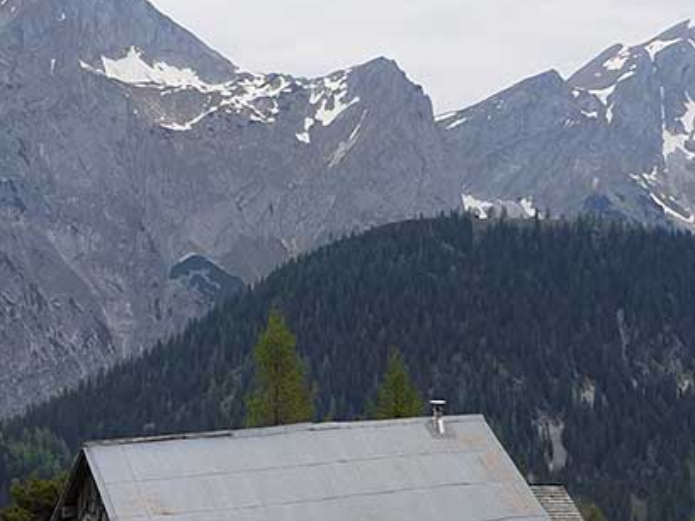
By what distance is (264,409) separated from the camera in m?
67.4

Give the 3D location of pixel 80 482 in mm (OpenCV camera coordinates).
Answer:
(-8666, 7293, 40260)

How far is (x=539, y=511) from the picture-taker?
37.9 m

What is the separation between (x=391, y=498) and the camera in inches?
1482

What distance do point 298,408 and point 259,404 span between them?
252cm

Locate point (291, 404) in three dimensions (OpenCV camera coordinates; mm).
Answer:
(-3033, 7969, 66966)

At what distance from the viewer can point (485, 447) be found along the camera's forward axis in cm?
4087

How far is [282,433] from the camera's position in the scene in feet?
132

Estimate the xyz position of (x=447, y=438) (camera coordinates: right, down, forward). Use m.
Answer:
(3.43, 6.09, 41.03)

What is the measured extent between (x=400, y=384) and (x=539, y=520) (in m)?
30.3

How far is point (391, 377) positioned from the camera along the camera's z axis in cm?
6851

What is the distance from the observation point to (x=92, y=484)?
3902cm

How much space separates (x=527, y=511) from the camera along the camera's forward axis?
124 ft

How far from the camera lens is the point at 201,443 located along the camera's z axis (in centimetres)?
3936
